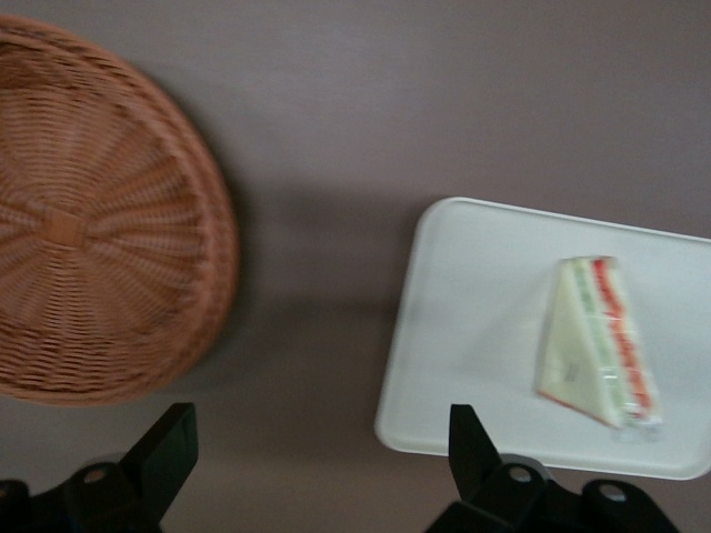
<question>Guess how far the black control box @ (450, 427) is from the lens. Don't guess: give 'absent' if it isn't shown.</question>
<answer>absent</answer>
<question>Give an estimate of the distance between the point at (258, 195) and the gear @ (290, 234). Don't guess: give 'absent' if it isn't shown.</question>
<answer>absent</answer>
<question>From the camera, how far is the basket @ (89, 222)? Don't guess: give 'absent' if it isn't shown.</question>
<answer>About 0.355 meters from the camera.</answer>
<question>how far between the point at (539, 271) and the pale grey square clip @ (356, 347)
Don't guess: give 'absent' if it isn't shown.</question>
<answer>absent</answer>
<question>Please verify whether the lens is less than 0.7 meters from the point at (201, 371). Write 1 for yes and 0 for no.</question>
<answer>1</answer>
